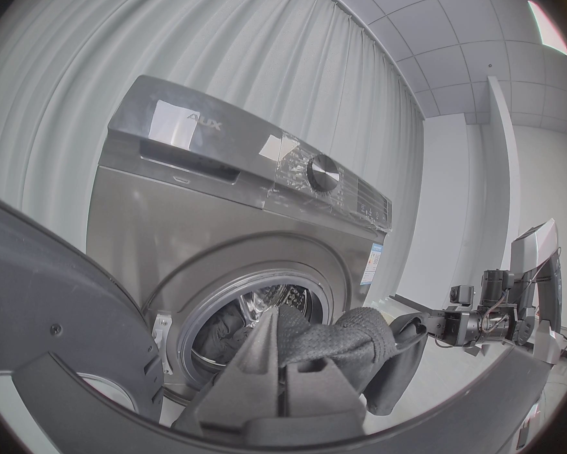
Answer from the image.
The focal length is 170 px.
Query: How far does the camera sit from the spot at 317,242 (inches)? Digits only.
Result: 11.8
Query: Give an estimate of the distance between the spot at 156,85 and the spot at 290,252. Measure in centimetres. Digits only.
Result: 30.5
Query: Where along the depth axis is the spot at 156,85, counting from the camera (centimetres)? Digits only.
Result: 12.9
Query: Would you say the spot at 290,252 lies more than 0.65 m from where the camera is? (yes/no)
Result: no
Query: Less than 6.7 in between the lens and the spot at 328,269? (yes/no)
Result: no
